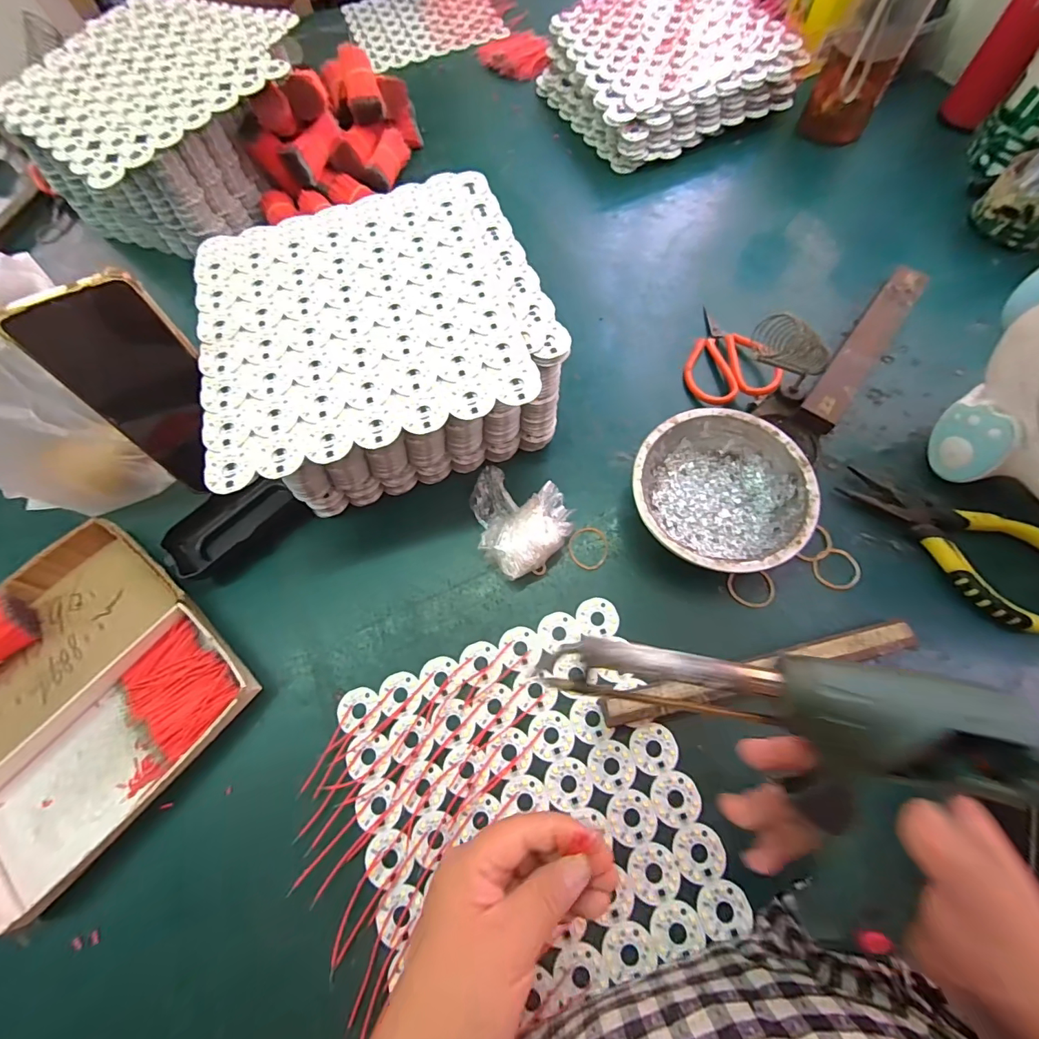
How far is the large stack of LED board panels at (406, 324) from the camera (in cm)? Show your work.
Edges: (200, 432), (566, 329)
True size ≈ 31.5 cm
Size in pixels = √((566 − 200)² + (432 − 329)²) = 380 px
Focal length ≈ 450 px
Depth = focal length × true size ÷ size in pixels = 450 × 31.5 ÷ 380 = 37.3 cm
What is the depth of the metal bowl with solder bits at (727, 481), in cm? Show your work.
Edges: (631, 490), (820, 490)
True size ≈ 14.6 cm
Size in pixels = 820 − 631 = 189 px
Depth = focal length × true size ÷ size in pixels = 450 × 14.6 ÷ 189 = 34.8 cm
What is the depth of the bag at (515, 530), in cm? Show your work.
Edges: (502, 471), (503, 575)
True size ≈ 8.2 cm
Size in pixels = √((503 − 502)² + (575 − 471)²) = 104 px
Depth = focal length × true size ÷ size in pixels = 450 × 8.2 ÷ 104 = 35.5 cm
